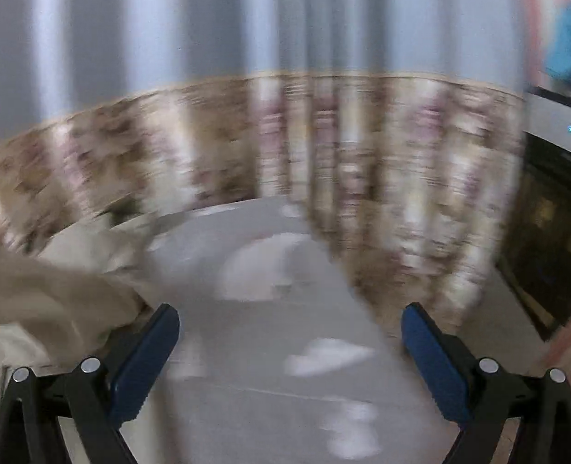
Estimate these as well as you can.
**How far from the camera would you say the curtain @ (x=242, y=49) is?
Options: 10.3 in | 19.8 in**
19.8 in

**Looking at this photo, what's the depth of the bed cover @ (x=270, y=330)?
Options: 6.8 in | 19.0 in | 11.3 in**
11.3 in

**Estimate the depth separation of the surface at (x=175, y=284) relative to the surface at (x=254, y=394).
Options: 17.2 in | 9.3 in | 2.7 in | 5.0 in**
5.0 in

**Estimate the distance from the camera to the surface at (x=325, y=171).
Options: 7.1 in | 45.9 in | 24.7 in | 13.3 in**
24.7 in

